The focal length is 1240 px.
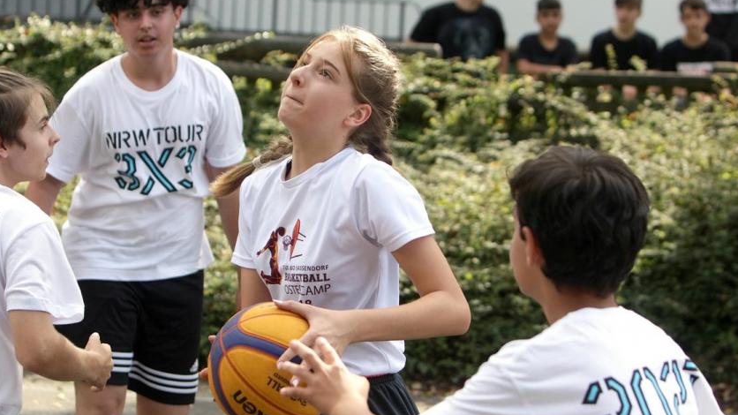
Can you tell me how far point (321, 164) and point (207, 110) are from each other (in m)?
1.56

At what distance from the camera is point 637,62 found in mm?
10949

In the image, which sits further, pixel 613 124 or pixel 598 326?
pixel 613 124

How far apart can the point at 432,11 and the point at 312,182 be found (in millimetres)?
8326

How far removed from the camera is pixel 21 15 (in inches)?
566

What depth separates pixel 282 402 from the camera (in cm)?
327

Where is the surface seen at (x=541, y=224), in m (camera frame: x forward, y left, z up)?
(2.75, -0.38, -0.04)

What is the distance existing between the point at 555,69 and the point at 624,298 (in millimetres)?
3830

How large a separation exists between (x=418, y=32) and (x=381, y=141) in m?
8.00

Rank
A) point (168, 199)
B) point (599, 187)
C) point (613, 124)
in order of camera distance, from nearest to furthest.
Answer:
point (599, 187) → point (168, 199) → point (613, 124)

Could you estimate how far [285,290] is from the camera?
12.3ft

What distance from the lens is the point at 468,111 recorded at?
10770 millimetres

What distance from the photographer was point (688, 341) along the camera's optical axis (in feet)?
25.8

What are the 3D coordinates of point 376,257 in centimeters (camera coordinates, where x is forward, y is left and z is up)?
(374, -2, -15)

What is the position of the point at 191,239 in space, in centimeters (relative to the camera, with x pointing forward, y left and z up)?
(524, 76, -14)

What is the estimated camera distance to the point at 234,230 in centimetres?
530

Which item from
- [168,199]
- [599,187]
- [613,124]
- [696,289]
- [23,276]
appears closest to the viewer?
[599,187]

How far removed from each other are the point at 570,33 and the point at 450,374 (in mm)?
8160

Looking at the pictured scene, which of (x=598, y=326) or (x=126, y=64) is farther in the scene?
(x=126, y=64)

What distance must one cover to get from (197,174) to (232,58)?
6695mm

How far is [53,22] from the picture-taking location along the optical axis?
13.7 metres

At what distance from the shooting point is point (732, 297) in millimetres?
7839
